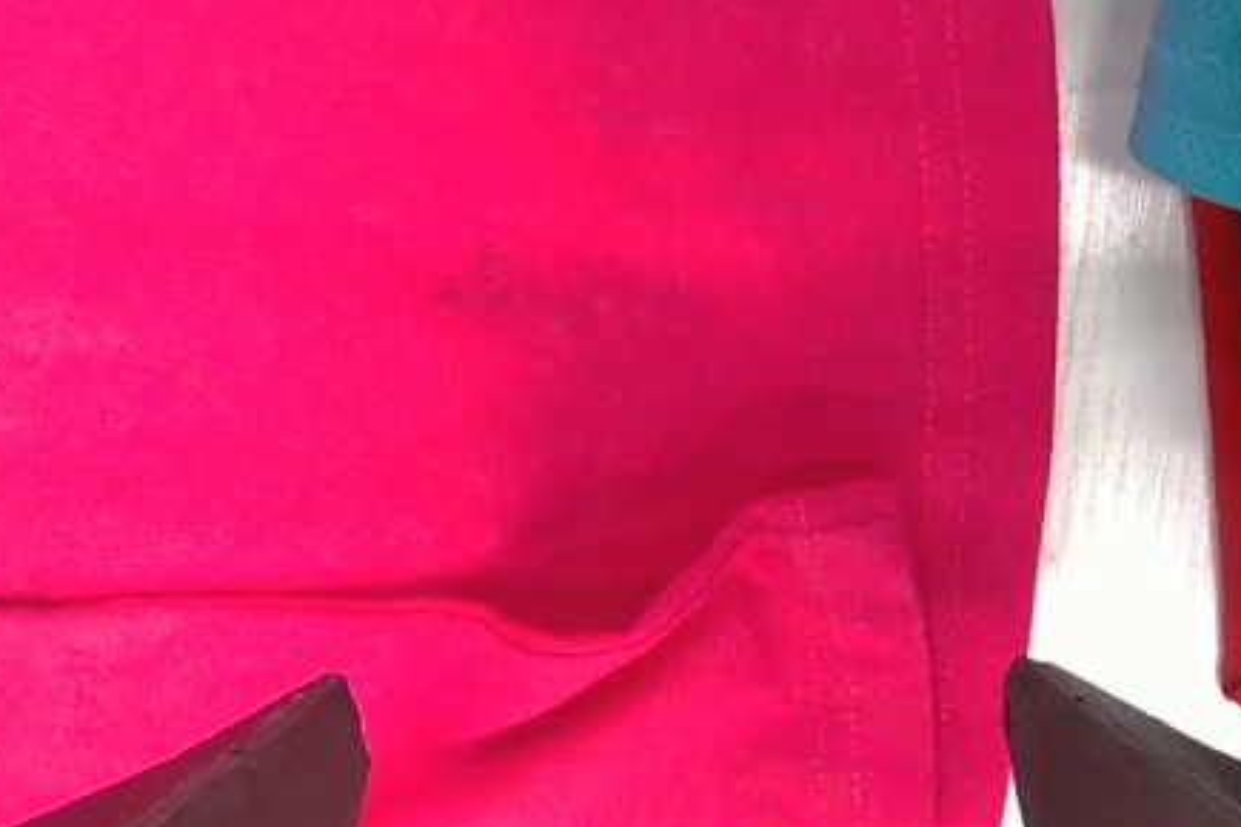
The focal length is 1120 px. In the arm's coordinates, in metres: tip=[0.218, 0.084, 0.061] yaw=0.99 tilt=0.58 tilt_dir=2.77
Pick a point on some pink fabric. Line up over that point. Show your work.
Pink fabric: at (483, 289)
Spot straight below the gripper: (721, 586)
Error right in the picture ≈ -0.040 m
Error up in the picture ≈ 0.049 m
Picture right, in the arm's axes = (cos(yaw), sin(yaw)) = (cos(0.99), sin(0.99)) = (0.549, 0.836)
Picture up, in the arm's axes = (-sin(yaw), cos(yaw)) = (-0.836, 0.549)
Move = error right · picture right + error up · picture up = -0.040 · (0.549, 0.836) + 0.049 · (-0.836, 0.549) = (-0.063, -0.007) m
New position = tip + move = (0.218, 0.084) + (-0.063, -0.007) = (0.155, 0.077) m
Length of the move = √((-0.063)² + (-0.007)²) = 0.063 m
Lined up to begin with (within 0.02 m)? 0.063 ≥ 0.02, so no
